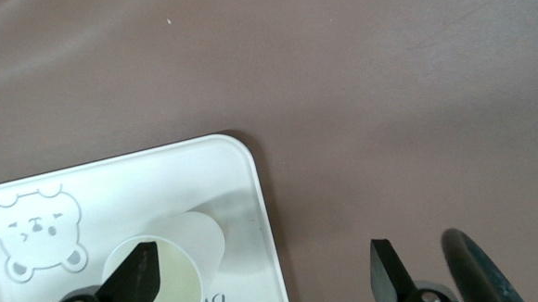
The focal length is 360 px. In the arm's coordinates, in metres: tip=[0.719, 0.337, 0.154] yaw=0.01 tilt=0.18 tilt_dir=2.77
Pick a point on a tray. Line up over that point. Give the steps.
Tray: at (57, 222)
Going straight down, the gripper lands at: (302, 173)
Error right in the picture ≈ -0.244 m
Error up in the picture ≈ -0.054 m
Picture right, in the arm's axes = (cos(yaw), sin(yaw)) = (cos(0.01), sin(0.01)) = (1.000, 0.010)
Picture up, in the arm's axes = (-sin(yaw), cos(yaw)) = (-0.010, 1.000)
Move = error right · picture right + error up · picture up = -0.244 · (1.000, 0.010) + (-0.054) · (-0.010, 1.000) = (-0.243, -0.056) m
New position = tip + move = (0.719, 0.337) + (-0.243, -0.056) = (0.476, 0.281) m
Distance to move = √((-0.243)² + (-0.056)²) = 0.249 m
Lined up before moving (within 0.02 m)? 0.249 ≥ 0.02, so no
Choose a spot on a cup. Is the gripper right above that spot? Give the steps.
Cup: at (189, 238)
Going straight down, the gripper lands at: (302, 173)
Error right in the picture ≈ -0.078 m
Error up in the picture ≈ -0.038 m
Picture right, in the arm's axes = (cos(yaw), sin(yaw)) = (cos(0.01), sin(0.01)) = (1.000, 0.010)
Picture up, in the arm's axes = (-sin(yaw), cos(yaw)) = (-0.010, 1.000)
Move = error right · picture right + error up · picture up = -0.078 · (1.000, 0.010) + (-0.038) · (-0.010, 1.000) = (-0.078, -0.039) m
New position = tip + move = (0.719, 0.337) + (-0.078, -0.039) = (0.641, 0.298) m
Distance to move = √((-0.078)² + (-0.039)²) = 0.087 m
Lined up (within 0.02 m)? 0.087 ≥ 0.02, so no
